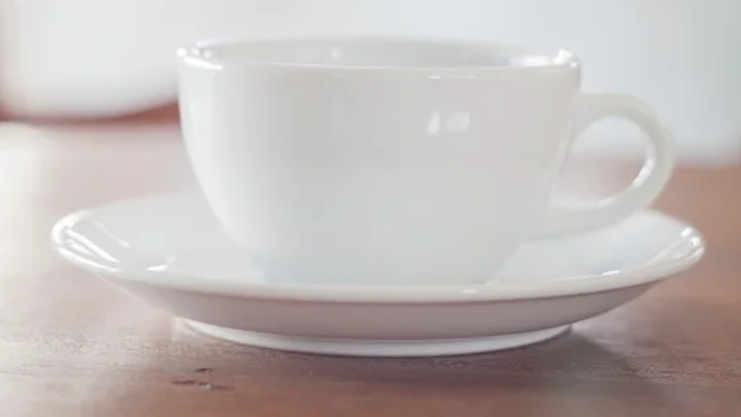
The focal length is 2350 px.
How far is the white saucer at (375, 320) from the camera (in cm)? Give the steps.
Endpoints: (51, 243), (695, 263)
Real size ≈ 13.3 cm
Size in pixels = √((695 − 51)² + (263 − 243)²) = 644 px
Depth = focal length × real size ÷ size in pixels = 2350 × 13.3 ÷ 644 = 48.5 cm
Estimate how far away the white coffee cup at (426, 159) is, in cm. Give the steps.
Endpoints: (189, 159), (672, 159)
Real size ≈ 10.7 cm
Size in pixels = 672 − 189 = 483 px
Depth = focal length × real size ÷ size in pixels = 2350 × 10.7 ÷ 483 = 52.1 cm
